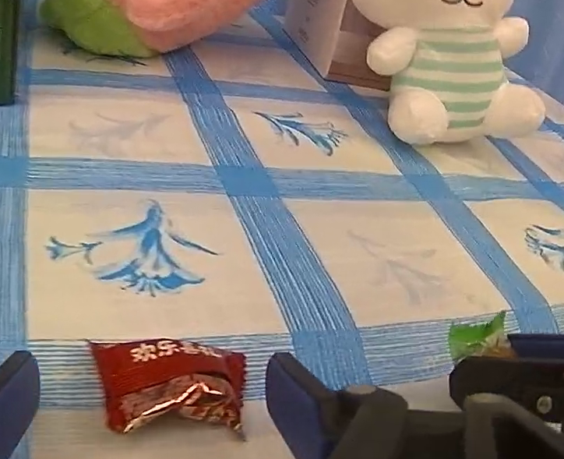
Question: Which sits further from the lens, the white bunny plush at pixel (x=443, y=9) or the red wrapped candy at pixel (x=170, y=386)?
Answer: white bunny plush

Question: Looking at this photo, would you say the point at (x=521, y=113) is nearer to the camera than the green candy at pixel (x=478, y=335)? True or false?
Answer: False.

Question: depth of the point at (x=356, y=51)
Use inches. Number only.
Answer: 16.9

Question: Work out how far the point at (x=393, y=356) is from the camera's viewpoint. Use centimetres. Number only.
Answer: 22.2

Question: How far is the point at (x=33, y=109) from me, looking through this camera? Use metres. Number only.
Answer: 0.292

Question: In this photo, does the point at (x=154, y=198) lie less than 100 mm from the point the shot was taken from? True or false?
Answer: False.

